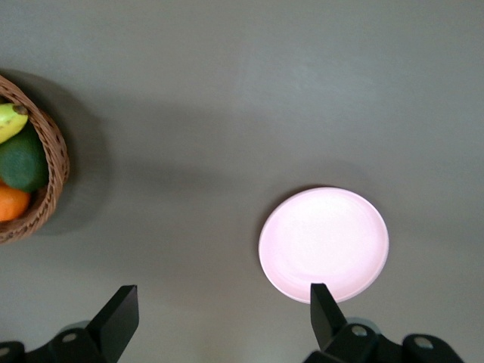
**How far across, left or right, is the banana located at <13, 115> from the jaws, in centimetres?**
25.1 cm to the left.

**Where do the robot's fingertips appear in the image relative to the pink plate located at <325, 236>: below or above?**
Below.

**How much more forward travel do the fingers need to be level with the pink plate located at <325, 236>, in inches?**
11.5 in.

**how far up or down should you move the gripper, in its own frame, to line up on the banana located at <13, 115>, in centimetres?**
11.7 cm up.

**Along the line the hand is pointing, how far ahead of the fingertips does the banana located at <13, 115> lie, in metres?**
0.185 m.

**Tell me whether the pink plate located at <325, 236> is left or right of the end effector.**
Right.

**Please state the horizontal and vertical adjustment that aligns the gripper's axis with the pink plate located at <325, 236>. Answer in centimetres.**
14.2 cm to the right, 5.9 cm down.

